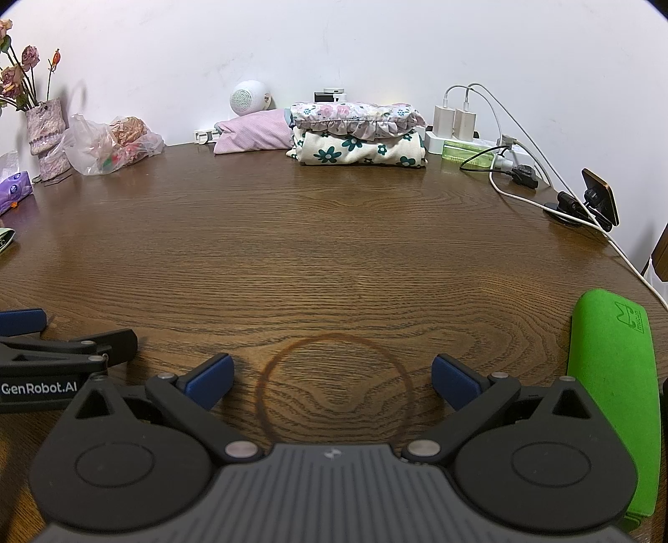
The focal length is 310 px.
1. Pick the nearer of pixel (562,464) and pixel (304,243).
pixel (562,464)
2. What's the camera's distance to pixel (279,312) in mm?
193
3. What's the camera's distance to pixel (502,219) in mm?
306
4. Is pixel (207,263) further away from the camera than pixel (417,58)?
no
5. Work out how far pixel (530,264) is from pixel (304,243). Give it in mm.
199
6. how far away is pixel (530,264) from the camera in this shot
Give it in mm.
240
